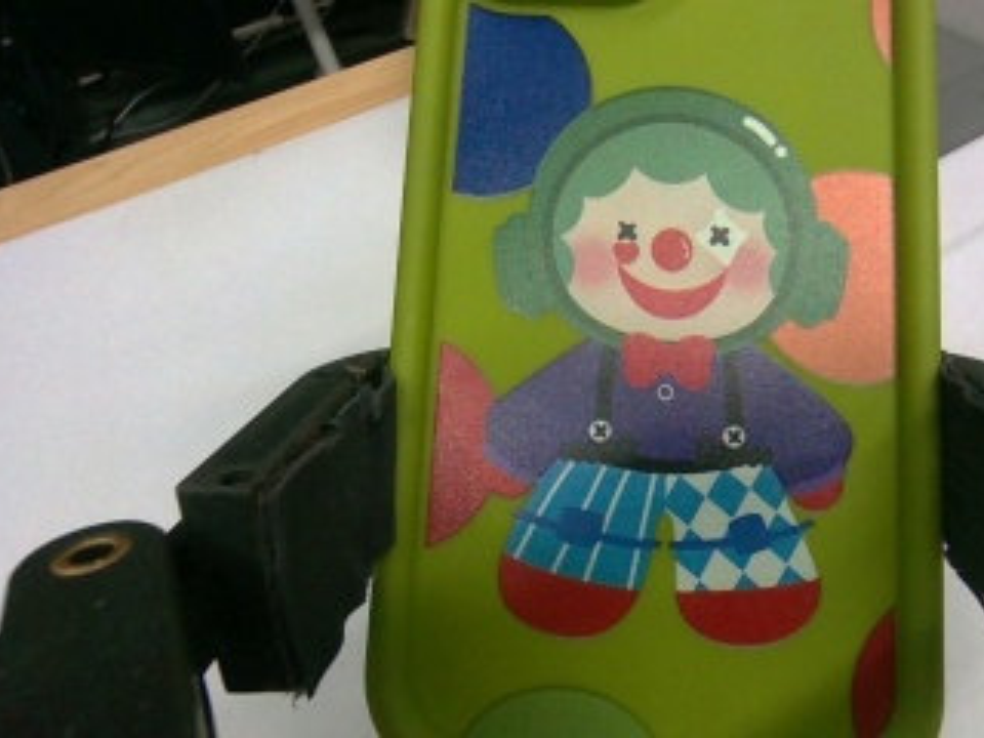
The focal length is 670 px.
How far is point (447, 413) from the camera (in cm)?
8.2
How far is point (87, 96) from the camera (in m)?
1.634
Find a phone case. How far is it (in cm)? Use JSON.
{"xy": [659, 576], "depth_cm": 8.0}
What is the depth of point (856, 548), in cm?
8.0
